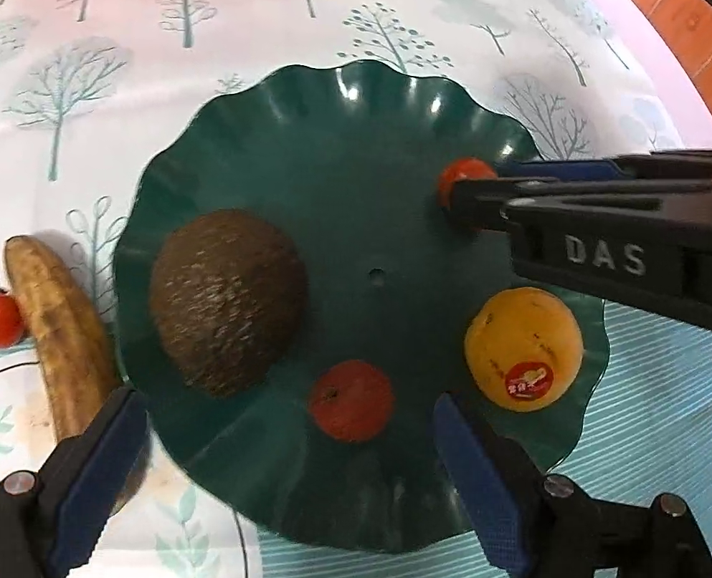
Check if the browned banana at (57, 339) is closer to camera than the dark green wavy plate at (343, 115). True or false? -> true
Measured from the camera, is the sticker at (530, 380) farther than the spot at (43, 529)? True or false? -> true
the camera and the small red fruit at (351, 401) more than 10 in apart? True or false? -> false
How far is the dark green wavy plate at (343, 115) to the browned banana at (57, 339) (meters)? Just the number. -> 0.180
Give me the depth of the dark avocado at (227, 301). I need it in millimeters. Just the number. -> 147
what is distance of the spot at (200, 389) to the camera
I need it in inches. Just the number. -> 6.3
